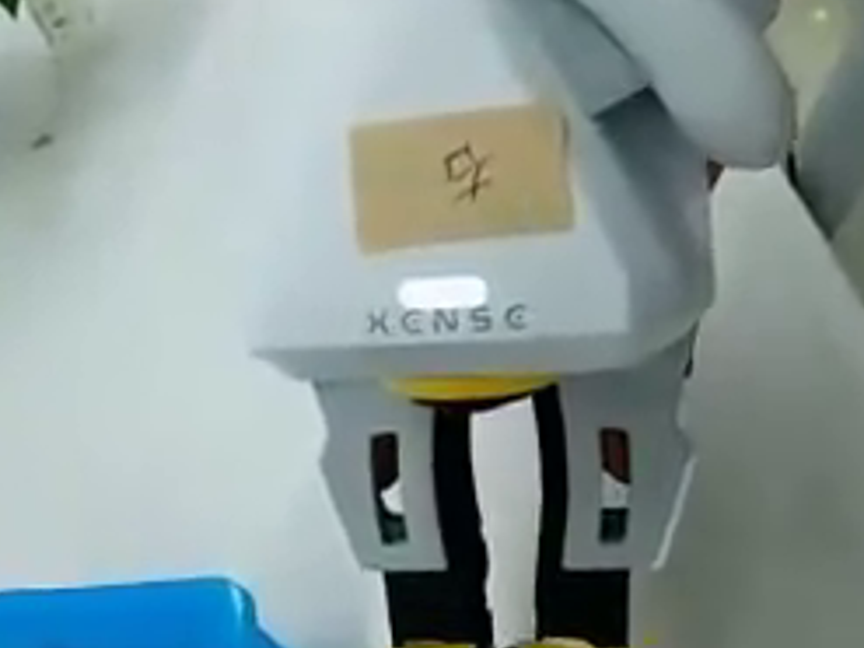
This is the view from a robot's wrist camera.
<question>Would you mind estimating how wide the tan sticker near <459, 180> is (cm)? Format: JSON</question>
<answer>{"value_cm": 1.5}</answer>
